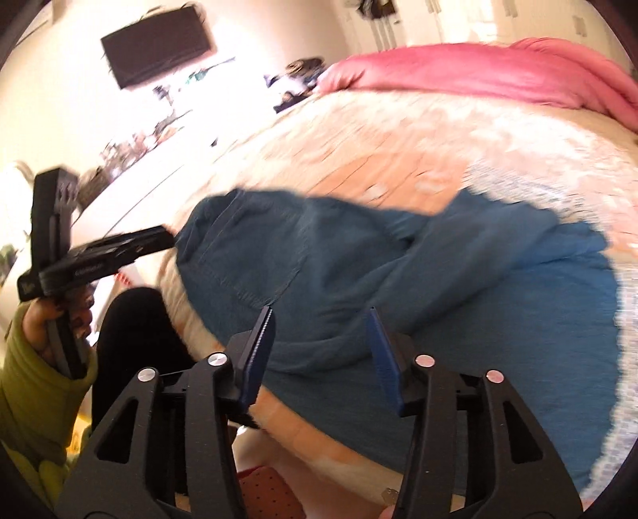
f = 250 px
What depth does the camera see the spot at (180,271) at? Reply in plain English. Maybe 24.2 cm.
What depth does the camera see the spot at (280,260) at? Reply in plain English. Maybe 22.8 cm.
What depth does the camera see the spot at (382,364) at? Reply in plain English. Maybe 8.4 cm.
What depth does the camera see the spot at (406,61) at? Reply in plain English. Maybe 63.0 cm.
